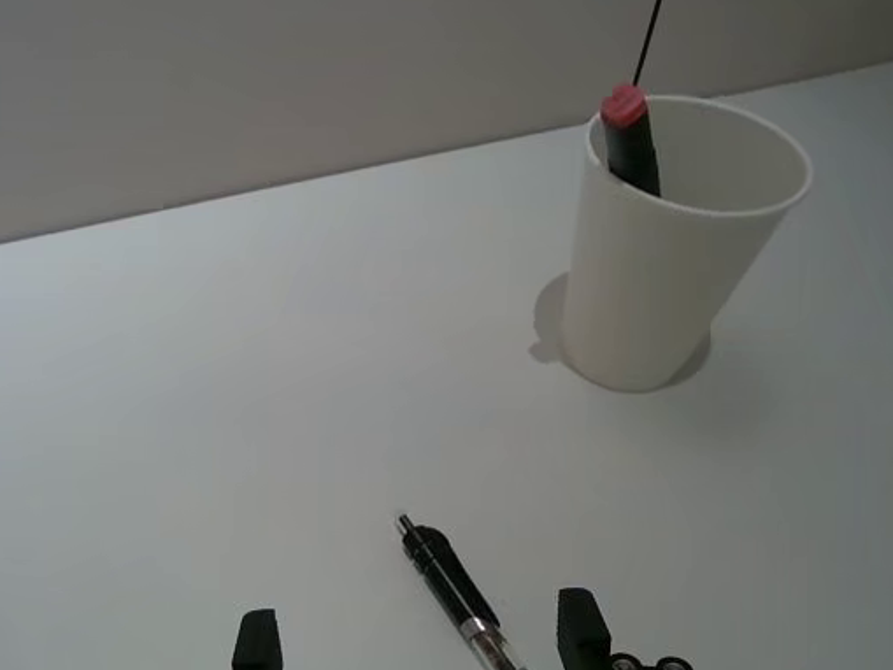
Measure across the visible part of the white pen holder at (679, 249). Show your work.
True size ≈ 12.9 cm
Opposite edges: (563, 351), (732, 108)
Size in the image = √((732 - 563)² + (351 - 108)²) = 296 px
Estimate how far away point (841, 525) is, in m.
0.303
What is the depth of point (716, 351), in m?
0.369
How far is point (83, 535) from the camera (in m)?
0.284
